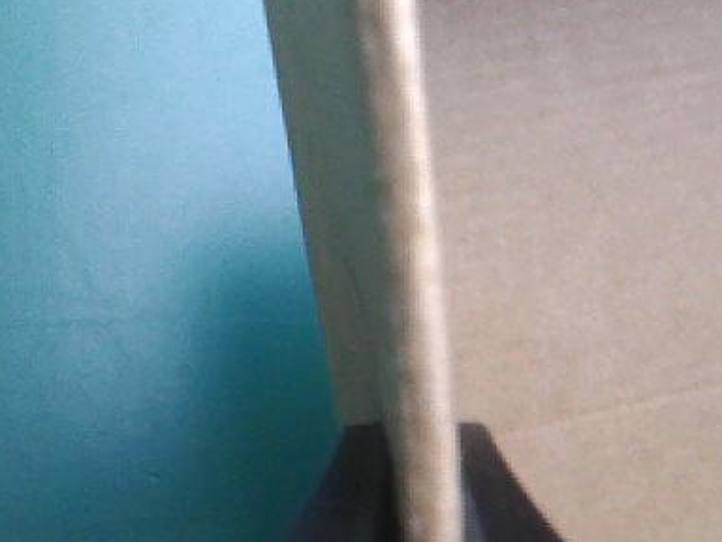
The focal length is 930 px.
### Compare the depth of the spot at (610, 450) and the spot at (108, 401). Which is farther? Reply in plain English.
Between the spot at (610, 450) and the spot at (108, 401), the object deeper in the scene is the spot at (108, 401).

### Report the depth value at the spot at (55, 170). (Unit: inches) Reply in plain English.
The spot at (55, 170) lies at roughly 11.2 in from the camera.

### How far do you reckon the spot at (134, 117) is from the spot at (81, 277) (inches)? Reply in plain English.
distance from the spot at (134, 117) to the spot at (81, 277) is roughly 2.1 in

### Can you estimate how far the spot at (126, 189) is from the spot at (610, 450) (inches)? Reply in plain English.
As the crow flies, the spot at (610, 450) to the spot at (126, 189) is 6.8 in.

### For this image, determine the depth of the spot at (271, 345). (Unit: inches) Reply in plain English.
The photo places the spot at (271, 345) at a depth of 11.5 in.

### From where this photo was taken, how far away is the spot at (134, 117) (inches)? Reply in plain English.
The spot at (134, 117) lies at roughly 11.6 in from the camera.

